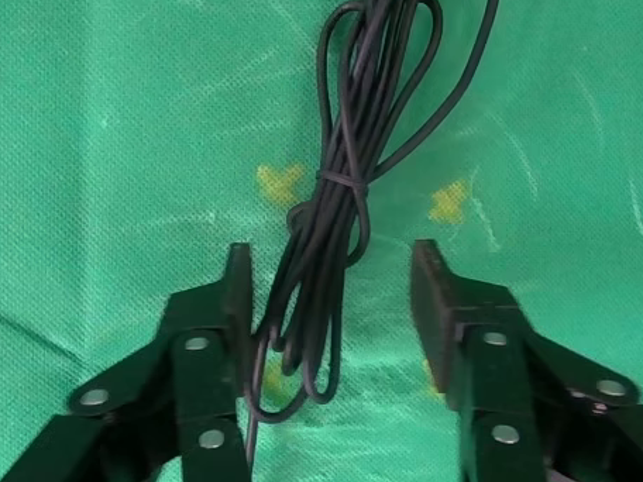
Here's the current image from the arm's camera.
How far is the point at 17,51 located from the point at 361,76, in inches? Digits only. 3.6
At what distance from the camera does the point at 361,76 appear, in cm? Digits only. 16.9
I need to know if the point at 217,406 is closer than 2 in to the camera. Nope.
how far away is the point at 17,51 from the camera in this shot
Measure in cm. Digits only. 15.8
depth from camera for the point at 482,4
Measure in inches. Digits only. 7.5
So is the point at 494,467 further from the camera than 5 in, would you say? Nope.
